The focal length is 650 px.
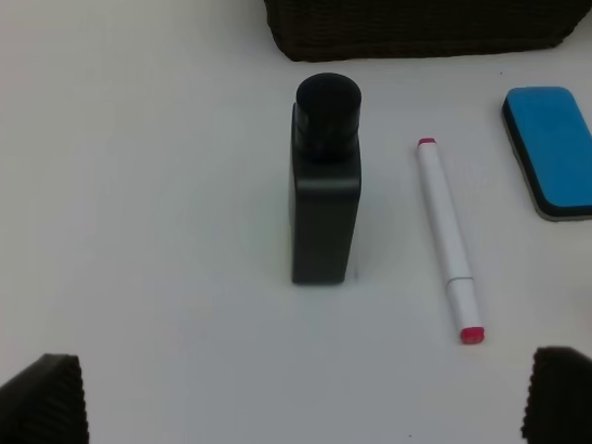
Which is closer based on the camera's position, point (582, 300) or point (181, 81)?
point (582, 300)

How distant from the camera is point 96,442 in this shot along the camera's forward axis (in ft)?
0.39

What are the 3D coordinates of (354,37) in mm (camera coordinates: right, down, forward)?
(45, -142, 506)

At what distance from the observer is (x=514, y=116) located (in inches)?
18.87

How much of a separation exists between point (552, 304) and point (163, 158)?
0.910 feet

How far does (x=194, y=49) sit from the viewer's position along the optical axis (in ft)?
1.76

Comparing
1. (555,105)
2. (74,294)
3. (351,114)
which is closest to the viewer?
(351,114)

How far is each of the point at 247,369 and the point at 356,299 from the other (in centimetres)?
8.1

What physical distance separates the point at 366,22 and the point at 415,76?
0.06 m

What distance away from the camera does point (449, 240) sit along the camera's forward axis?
42.2 cm

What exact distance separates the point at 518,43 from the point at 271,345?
0.32 m

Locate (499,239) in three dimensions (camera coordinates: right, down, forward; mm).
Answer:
(135, 12, 440)

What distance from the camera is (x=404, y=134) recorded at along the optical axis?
491mm

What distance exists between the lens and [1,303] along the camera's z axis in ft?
1.31

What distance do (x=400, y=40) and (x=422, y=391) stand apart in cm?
27.3

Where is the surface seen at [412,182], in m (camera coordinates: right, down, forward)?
(0.083, -0.028, 0.465)

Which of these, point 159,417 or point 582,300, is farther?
point 582,300

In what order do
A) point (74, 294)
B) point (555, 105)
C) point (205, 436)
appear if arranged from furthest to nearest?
point (555, 105) > point (74, 294) > point (205, 436)

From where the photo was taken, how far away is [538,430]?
0.378ft

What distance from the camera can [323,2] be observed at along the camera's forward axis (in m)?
0.47

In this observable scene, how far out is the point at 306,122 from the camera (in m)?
0.32

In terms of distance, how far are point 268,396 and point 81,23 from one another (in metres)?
0.36

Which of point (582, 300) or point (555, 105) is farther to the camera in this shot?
point (555, 105)
